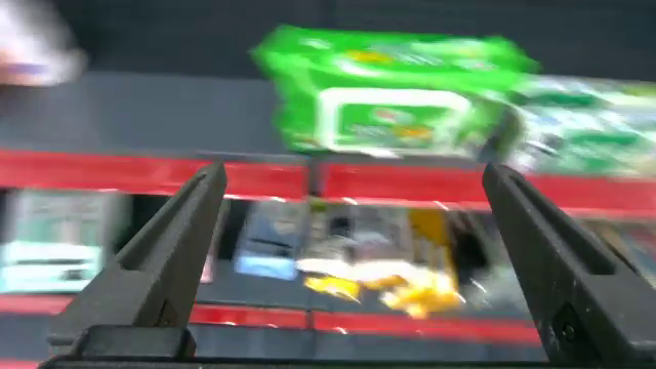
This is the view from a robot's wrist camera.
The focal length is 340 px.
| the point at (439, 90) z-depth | 282 millimetres |
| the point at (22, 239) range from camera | 613 millimetres |
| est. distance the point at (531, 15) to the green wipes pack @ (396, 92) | 411 millimetres |
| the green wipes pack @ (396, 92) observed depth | 285 millimetres |
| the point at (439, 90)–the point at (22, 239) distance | 754 millimetres |
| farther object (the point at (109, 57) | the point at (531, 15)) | The point at (531, 15) |
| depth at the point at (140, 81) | 418 millimetres |
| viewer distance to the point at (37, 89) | 404 millimetres |
